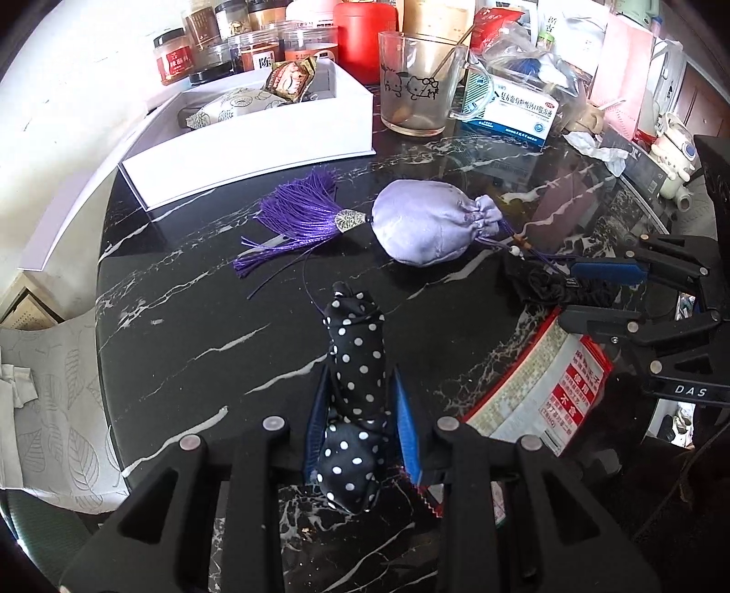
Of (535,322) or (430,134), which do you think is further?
(430,134)

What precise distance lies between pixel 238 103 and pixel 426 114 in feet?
0.648

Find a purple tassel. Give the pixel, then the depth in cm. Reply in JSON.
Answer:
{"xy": [300, 214], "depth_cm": 18.4}

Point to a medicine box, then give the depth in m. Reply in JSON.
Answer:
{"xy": [515, 114], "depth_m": 0.258}

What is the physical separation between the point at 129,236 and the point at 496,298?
0.297 m

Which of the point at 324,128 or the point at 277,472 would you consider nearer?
the point at 277,472

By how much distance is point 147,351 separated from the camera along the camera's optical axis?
0.435 feet

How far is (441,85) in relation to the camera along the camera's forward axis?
0.656 ft

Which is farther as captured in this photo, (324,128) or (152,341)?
(324,128)

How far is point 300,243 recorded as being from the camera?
17.1cm

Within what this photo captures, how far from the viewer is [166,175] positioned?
18.3 cm

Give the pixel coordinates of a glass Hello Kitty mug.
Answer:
(418, 89)

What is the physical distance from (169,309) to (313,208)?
118 mm

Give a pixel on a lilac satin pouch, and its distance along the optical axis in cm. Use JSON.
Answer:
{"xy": [421, 221], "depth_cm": 14.3}

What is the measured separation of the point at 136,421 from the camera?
109 millimetres

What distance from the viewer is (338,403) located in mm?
106

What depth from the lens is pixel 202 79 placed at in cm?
27.5

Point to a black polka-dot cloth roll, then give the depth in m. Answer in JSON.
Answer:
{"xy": [358, 360], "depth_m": 0.109}

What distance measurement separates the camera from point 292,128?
0.624ft

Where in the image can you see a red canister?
[362, 39]

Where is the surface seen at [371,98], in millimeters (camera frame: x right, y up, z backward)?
(8, 157, -185)

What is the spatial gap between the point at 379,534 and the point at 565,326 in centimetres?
14.8

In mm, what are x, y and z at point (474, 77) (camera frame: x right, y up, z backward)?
(133, 256, -237)
